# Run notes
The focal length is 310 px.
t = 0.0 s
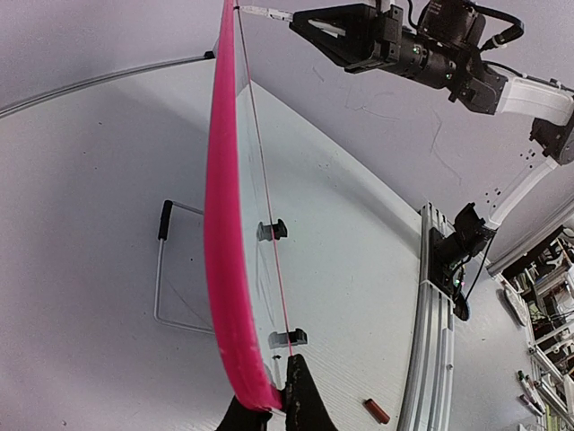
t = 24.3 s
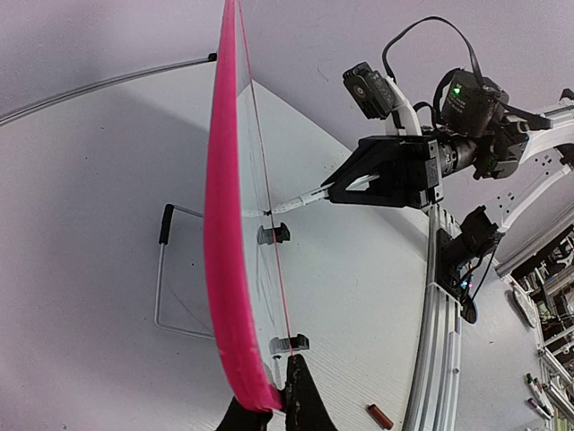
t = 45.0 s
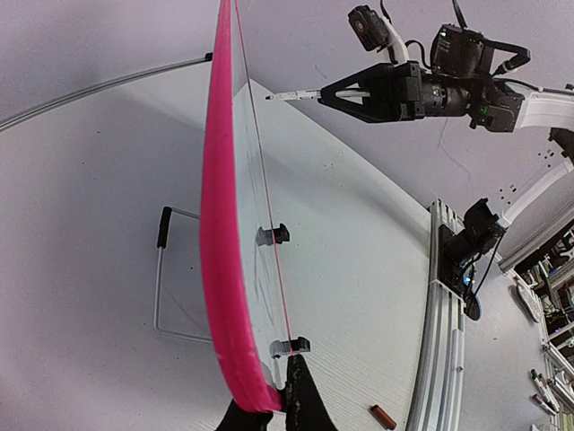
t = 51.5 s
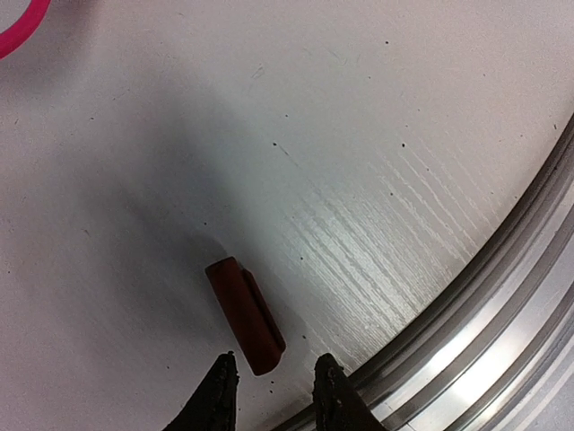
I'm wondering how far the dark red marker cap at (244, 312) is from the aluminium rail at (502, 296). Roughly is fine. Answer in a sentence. The straight-line distance between the aluminium rail at (502, 296) and the dark red marker cap at (244, 312) is 10 centimeters.
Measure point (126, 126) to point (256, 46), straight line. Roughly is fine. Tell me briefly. The 3D distance between point (126, 126) and point (256, 46) comes to 6 centimeters.
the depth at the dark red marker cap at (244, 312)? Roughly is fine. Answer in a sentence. The z-distance from the camera to the dark red marker cap at (244, 312) is 10 centimeters.
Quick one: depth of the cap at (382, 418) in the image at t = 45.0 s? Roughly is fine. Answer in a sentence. The cap at (382, 418) in the image at t = 45.0 s lies at roughly 30 centimeters from the camera.
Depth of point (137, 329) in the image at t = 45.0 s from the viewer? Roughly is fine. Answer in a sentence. The camera is separated from point (137, 329) in the image at t = 45.0 s by 27 centimeters.
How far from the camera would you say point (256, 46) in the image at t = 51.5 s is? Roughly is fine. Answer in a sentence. The estimated depth of point (256, 46) in the image at t = 51.5 s from the camera is 11 centimeters.
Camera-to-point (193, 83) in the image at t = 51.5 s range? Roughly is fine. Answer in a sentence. Judging by eye, point (193, 83) in the image at t = 51.5 s is 11 centimeters from the camera.
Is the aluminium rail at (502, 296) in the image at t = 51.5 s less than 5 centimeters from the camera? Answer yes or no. No.
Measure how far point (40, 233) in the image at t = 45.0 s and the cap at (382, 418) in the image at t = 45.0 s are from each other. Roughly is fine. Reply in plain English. Straight-line distance, point (40, 233) in the image at t = 45.0 s to the cap at (382, 418) in the image at t = 45.0 s: 46 centimeters.
